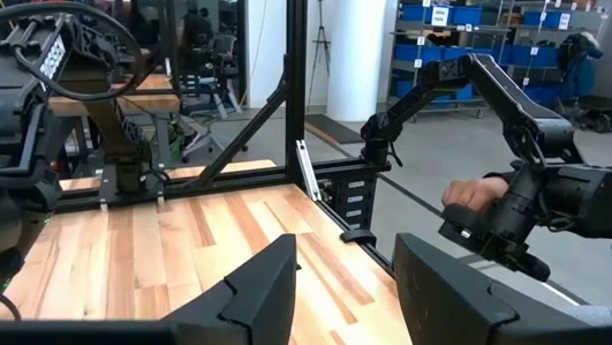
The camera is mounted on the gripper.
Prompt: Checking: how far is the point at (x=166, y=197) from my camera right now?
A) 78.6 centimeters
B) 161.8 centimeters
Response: A)

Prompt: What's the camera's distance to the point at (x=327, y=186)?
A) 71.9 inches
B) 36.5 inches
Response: B)

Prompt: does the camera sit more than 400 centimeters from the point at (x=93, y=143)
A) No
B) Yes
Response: A)

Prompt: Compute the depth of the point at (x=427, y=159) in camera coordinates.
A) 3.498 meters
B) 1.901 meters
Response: A)

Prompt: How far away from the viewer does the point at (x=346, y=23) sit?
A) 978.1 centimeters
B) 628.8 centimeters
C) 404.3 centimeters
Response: C)

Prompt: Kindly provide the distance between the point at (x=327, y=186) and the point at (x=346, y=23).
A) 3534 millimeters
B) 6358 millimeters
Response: A)

